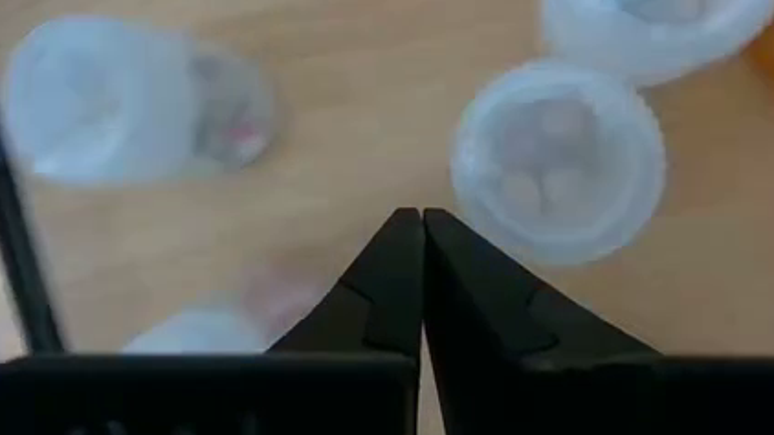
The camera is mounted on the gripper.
<question>More than 5 centimetres wide: is that true of the white bottle at <134, 107>?</question>
<answer>No</answer>
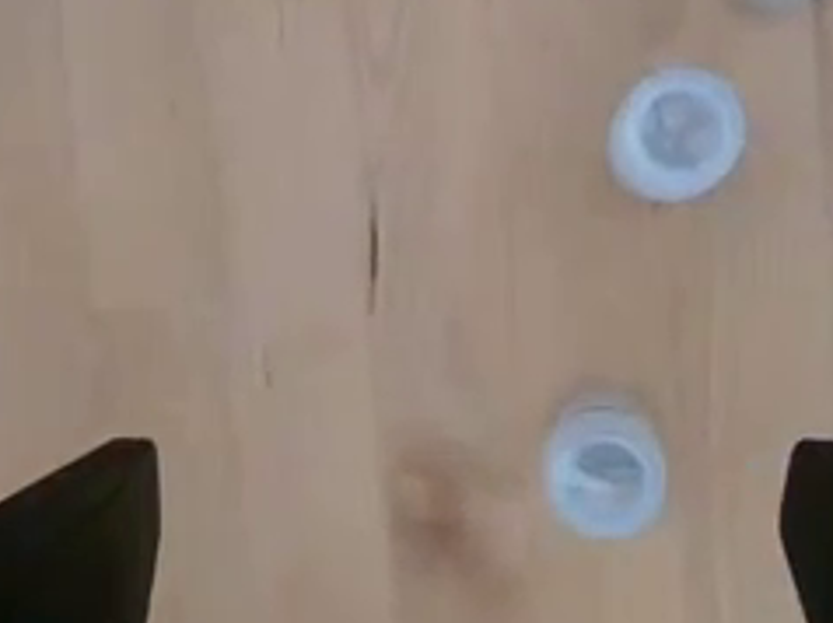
<question>More than 2 centimetres wide: is that true of the white cap at <677, 127>?</question>
<answer>Yes</answer>
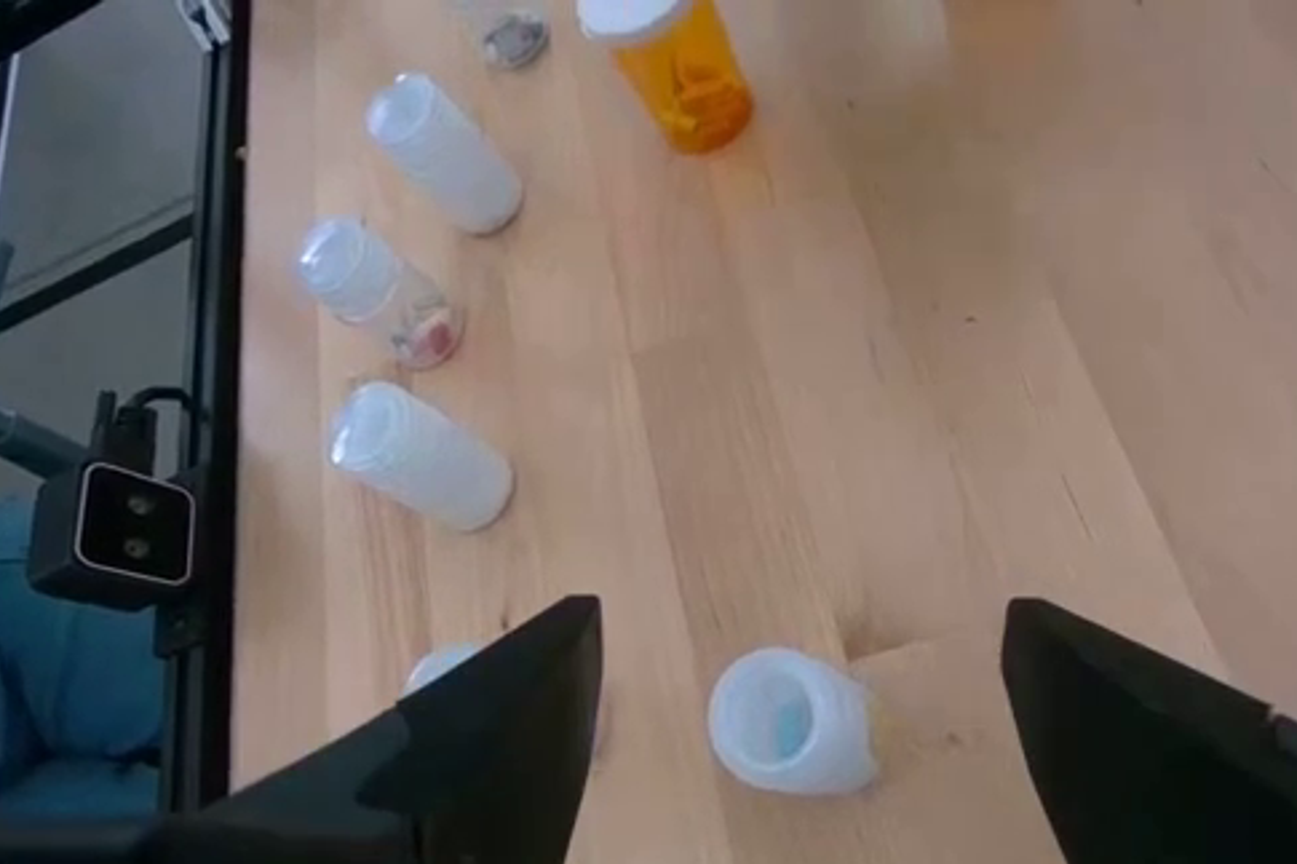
<question>More than 1.6 centimetres wide: is that true of the vial at <365, 282>?</question>
<answer>Yes</answer>
